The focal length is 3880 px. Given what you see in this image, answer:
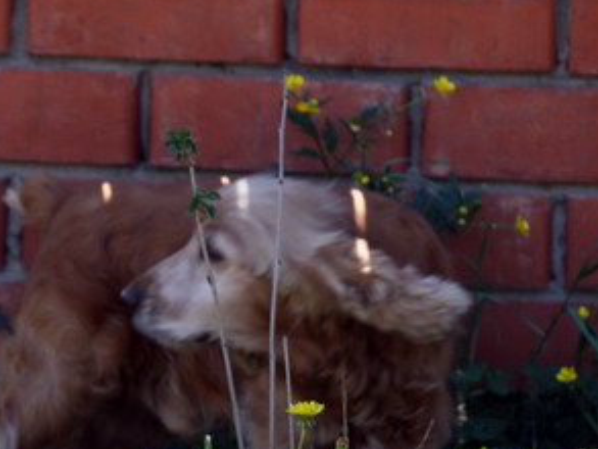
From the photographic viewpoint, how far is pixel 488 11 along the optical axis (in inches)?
314

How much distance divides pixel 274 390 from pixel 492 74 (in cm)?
124

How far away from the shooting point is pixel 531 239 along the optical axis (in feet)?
26.6

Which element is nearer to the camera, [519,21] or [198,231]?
[198,231]

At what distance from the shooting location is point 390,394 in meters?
7.23

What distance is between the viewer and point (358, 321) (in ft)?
23.4

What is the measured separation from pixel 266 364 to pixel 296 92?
907 mm

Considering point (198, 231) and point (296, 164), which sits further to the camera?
point (296, 164)

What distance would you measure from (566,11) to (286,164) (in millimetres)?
668

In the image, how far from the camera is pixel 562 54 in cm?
799

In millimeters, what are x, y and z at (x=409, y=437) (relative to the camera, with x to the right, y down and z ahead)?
(206, 399, 7256)

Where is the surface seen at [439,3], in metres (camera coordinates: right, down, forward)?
(0.29, -0.45, 8.00)

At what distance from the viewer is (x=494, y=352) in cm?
811

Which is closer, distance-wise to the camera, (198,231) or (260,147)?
(198,231)

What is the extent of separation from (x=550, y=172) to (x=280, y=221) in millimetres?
1124

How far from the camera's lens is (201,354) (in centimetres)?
747

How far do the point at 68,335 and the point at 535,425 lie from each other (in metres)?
0.97

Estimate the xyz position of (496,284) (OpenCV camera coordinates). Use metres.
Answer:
(0.41, 0.13, 8.13)

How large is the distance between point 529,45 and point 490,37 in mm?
82

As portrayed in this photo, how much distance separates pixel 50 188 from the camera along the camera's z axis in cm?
788

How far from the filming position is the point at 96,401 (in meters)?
7.82
